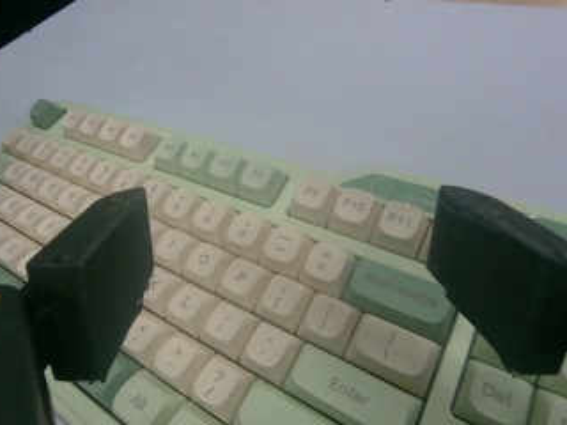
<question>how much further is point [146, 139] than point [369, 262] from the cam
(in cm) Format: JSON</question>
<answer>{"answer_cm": 6.8}</answer>
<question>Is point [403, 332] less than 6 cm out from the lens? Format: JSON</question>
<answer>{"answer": false}</answer>
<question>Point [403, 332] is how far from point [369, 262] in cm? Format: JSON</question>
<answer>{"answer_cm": 2.7}</answer>
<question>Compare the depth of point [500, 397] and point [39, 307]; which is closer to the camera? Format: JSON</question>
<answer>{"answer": "point [39, 307]"}</answer>
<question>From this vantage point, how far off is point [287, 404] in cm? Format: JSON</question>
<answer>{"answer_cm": 12.3}</answer>
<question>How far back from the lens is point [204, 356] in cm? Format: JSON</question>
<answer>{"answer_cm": 13.9}</answer>
